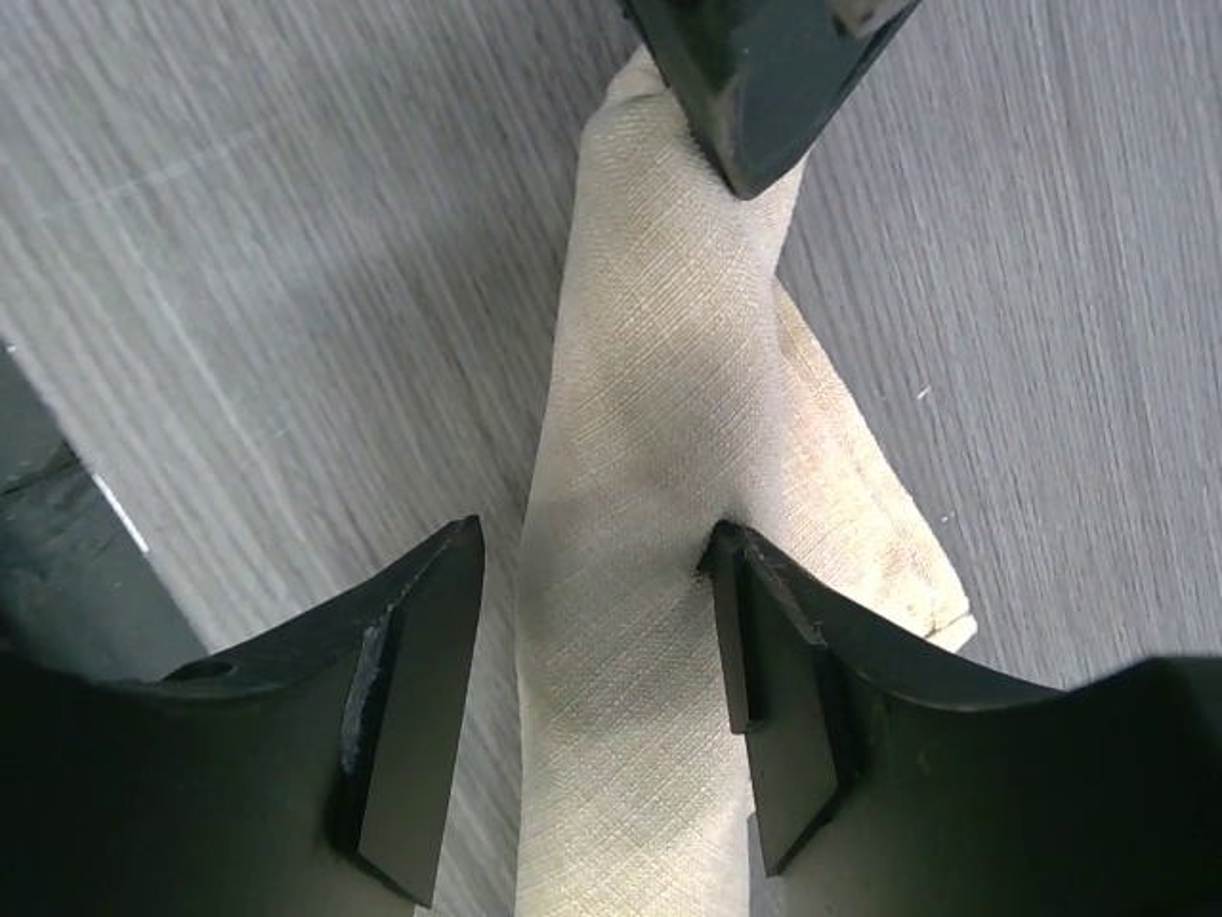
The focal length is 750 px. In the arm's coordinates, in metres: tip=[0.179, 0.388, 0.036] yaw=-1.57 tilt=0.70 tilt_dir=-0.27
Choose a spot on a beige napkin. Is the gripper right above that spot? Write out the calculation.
Beige napkin: pixel (650, 480)
Where the gripper would land: (599, 547)
Offset right in the picture ≈ 0.008 m
Offset up in the picture ≈ 0.014 m
Picture right, in the arm's axes = (cos(yaw), sin(yaw)) = (cos(-1.57), sin(-1.57)) = (0.001, -1.000)
Picture up, in the arm's axes = (-sin(yaw), cos(yaw)) = (1.000, 0.001)
Move = offset right × picture right + offset up × picture up = 0.008 × (0.001, -1.000) + 0.014 × (1.000, 0.001) = (0.014, -0.008) m
Goal = tip + move = (0.179, 0.388) + (0.014, -0.008) = (0.193, 0.380) m
Length of the move = √(0.014² + (-0.008)²) = 0.016 m
Lined up (within 0.02 m)? 0.016 < 0.02, so yes
